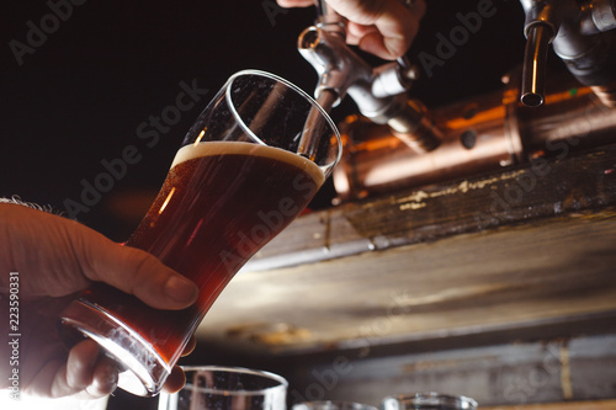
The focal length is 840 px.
Prompt: At what distance from the camera does the glass rim @ x=292, y=88 appear?
Response: 47.9 centimetres

Prompt: Looking at this photo, what's the depth of the glass base @ x=120, y=347?
Response: 43.7 centimetres

Prompt: farther from camera: the beer glass @ x=214, y=216 than the spot at x=467, y=233? Return a boolean.
Response: false

Prompt: Estimate the camera's range to the spot at x=3, y=280.
Response: 48.4 centimetres

Prompt: Estimate how far the glass base @ x=120, y=347 lies from the glass rim @ x=292, y=88 in the physical scene.
Response: 17.2 centimetres

Prompt: Compute the depth of the spot at x=214, y=196 in camera coordinates.
Response: 46.8 centimetres

Prompt: Say the depth of the spot at x=178, y=206.
Response: 47.7 centimetres

